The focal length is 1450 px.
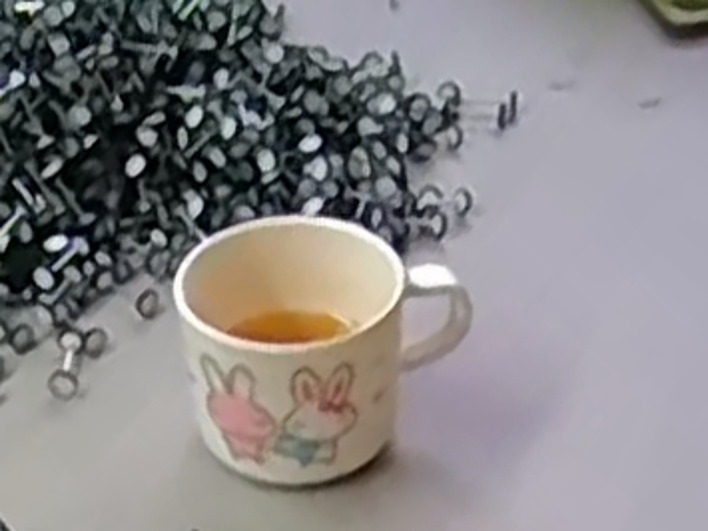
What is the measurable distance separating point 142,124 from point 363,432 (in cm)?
19.6

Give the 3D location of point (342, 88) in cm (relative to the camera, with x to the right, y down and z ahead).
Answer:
(-0.5, -7.8, 64.4)

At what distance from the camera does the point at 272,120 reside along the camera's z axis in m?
0.604

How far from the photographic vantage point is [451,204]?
61.2 cm

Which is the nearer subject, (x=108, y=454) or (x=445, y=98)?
(x=108, y=454)

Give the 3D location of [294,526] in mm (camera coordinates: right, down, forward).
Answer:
(-20, 86, 482)

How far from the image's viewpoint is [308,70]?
631mm

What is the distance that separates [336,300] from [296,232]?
28 millimetres

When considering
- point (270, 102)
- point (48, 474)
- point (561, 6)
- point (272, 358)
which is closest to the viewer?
point (272, 358)

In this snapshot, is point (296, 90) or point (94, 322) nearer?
point (94, 322)

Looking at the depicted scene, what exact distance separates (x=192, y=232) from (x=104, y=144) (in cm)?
5.2

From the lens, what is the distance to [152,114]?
609mm

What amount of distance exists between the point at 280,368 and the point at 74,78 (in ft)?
0.655

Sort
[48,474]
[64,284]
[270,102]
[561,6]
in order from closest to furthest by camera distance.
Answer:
[48,474] < [64,284] < [270,102] < [561,6]

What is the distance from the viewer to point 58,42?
588mm

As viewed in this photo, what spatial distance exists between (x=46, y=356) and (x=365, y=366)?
144 millimetres

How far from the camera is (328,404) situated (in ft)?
1.503

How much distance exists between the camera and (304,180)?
0.592 m

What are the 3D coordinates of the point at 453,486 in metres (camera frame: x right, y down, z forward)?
(0.033, 0.074, 0.494)

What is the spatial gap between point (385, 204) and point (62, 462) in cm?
17.6

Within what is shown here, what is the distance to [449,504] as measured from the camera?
0.492m

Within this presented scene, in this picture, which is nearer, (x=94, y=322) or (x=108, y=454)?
(x=108, y=454)

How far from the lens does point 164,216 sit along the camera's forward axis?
600 mm
